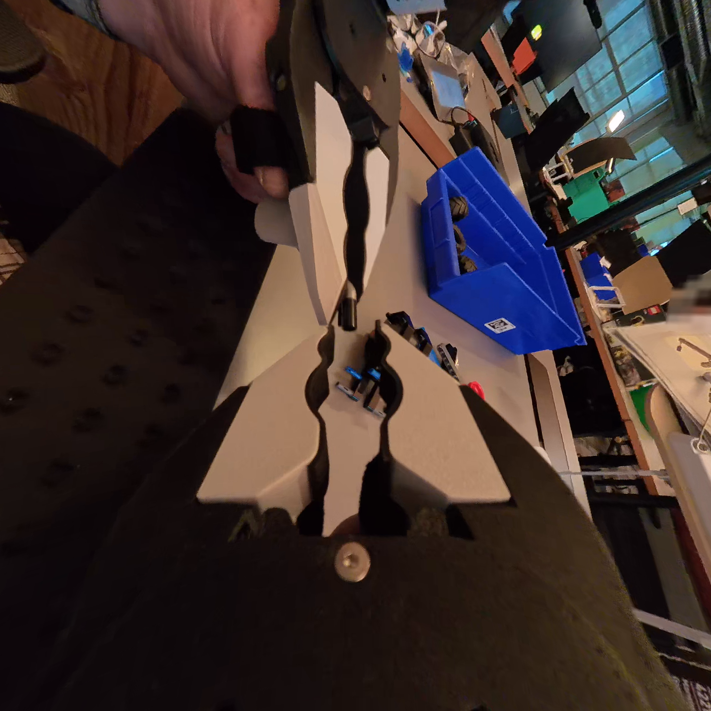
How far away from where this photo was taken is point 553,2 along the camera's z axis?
13.291 feet

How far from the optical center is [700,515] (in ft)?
0.886

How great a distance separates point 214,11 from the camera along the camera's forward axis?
13.0cm

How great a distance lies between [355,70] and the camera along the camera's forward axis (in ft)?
0.450

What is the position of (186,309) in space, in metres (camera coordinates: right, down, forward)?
(-0.096, -0.026, 0.170)

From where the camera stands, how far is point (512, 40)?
124.10 inches

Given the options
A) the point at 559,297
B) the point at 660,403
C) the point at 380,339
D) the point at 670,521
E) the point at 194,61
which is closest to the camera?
the point at 380,339

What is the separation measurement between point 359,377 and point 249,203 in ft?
0.524

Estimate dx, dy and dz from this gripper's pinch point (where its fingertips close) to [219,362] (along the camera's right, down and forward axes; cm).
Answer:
(-8.1, 1.9, 2.4)

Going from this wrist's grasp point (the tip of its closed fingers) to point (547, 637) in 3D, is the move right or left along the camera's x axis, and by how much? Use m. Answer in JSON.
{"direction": "right", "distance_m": 0.026}

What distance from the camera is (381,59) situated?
0.508 ft

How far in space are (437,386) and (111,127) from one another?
2.348ft

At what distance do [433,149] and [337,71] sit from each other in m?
0.523

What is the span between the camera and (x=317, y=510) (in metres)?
0.203

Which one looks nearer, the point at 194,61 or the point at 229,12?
the point at 229,12

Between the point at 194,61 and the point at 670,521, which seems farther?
the point at 670,521

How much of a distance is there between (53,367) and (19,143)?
25.1cm

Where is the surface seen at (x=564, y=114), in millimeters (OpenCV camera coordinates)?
(1428, -1644, 2038)

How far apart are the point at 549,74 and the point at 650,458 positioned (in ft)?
20.000

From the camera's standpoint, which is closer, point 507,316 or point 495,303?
point 495,303

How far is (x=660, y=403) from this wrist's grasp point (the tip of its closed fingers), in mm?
365

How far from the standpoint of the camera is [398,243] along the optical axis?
39.1 cm

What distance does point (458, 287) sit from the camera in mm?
369

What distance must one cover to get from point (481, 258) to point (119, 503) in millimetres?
622

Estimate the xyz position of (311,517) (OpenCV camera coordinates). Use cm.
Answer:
(-2.9, 10.8, 19.9)

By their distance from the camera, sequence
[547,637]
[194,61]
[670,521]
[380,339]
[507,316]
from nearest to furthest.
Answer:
[547,637] → [380,339] → [194,61] → [507,316] → [670,521]

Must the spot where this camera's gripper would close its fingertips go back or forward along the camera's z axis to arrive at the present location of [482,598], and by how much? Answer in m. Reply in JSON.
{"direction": "back", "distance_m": 0.107}
